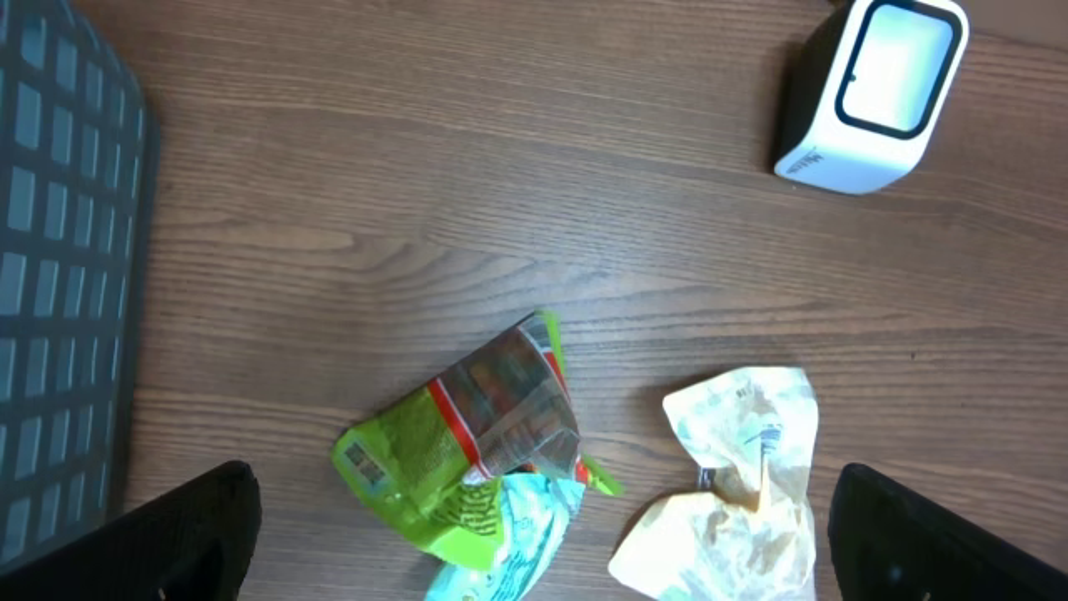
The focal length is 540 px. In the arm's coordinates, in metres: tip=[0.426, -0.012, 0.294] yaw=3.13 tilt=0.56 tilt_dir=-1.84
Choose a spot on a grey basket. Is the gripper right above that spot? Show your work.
Grey basket: pixel (79, 132)
Where the gripper would land: (469, 387)
Error right in the picture ≈ -0.204 m
Error up in the picture ≈ 0.133 m
Picture right, in the arm's axes = (cos(yaw), sin(yaw)) = (cos(3.13), sin(3.13)) = (-1.000, 0.012)
Picture up, in the arm's axes = (-sin(yaw), cos(yaw)) = (-0.012, -1.000)
Move = error right · picture right + error up · picture up = -0.204 · (-1.000, 0.012) + 0.133 · (-0.012, -1.000) = (0.202, -0.135) m
New position = tip + move = (0.426, -0.012) + (0.202, -0.135) = (0.628, -0.147) m
Length of the move = √(0.202² + (-0.135)²) = 0.243 m
Lined up (within 0.02 m)? 0.243 ≥ 0.02, so no
